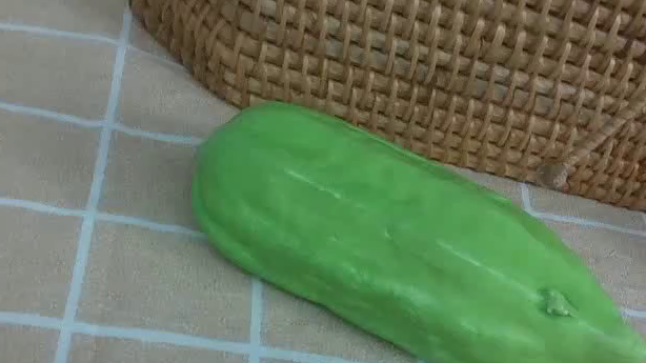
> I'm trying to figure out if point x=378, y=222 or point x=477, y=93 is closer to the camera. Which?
point x=378, y=222
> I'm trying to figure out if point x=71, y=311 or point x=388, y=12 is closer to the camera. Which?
point x=71, y=311
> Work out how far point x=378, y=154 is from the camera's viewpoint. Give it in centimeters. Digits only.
26.0
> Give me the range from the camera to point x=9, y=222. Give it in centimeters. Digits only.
25.7
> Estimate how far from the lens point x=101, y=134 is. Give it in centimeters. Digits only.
29.4
